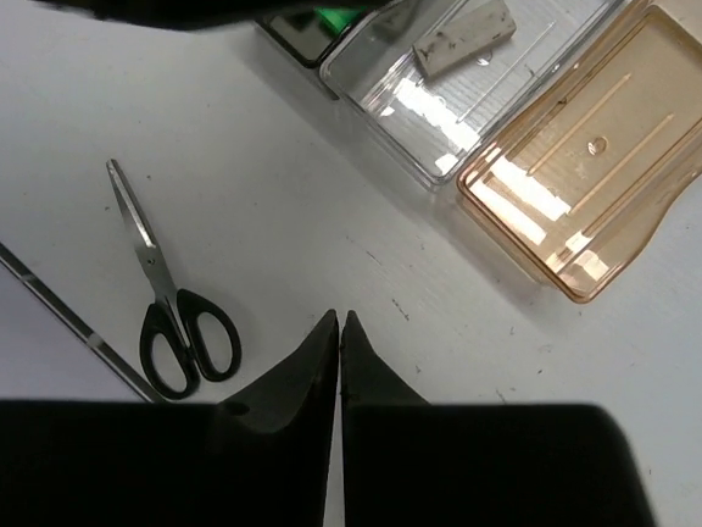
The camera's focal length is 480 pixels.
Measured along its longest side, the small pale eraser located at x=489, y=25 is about 56 millimetres.
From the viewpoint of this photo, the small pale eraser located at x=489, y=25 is 262 millimetres away.
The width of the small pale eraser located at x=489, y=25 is 22 millimetres.
